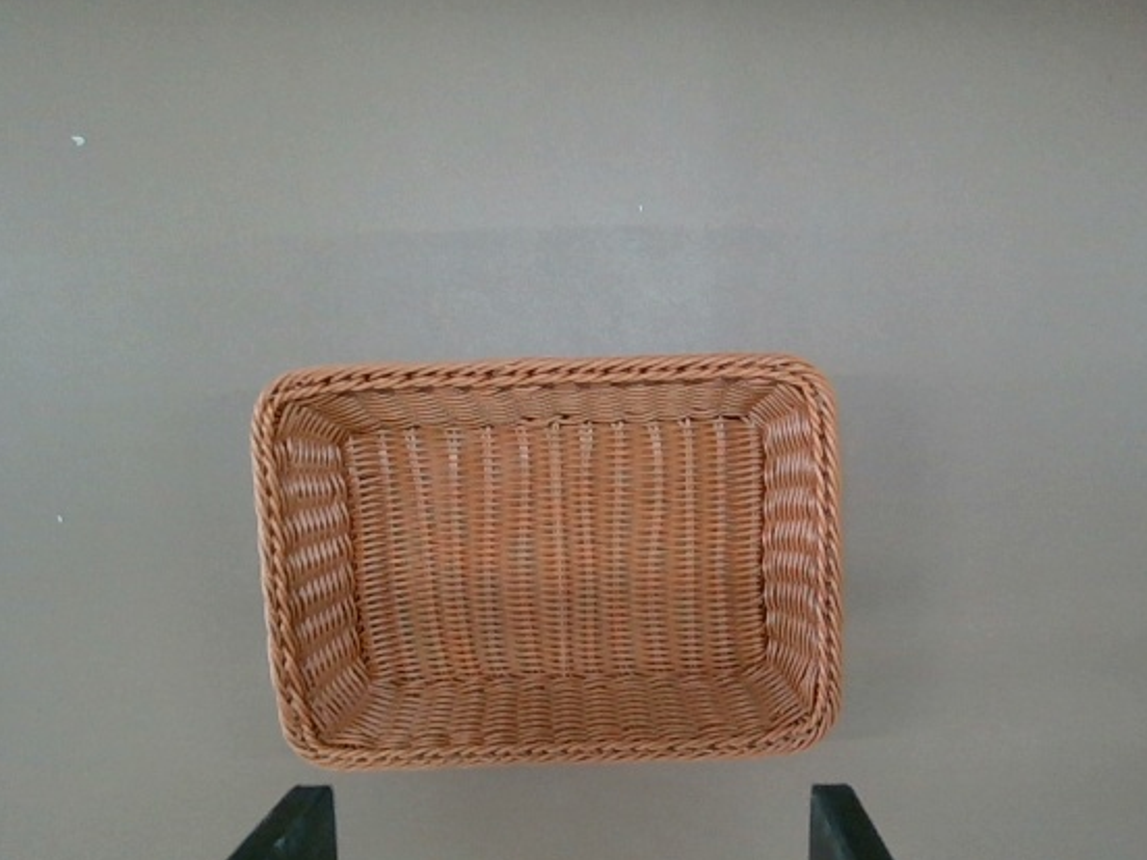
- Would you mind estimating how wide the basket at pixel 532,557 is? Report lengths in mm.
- 240mm.
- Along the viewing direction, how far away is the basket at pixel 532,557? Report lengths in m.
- 0.53m.
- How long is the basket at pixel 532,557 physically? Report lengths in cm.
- 34cm.
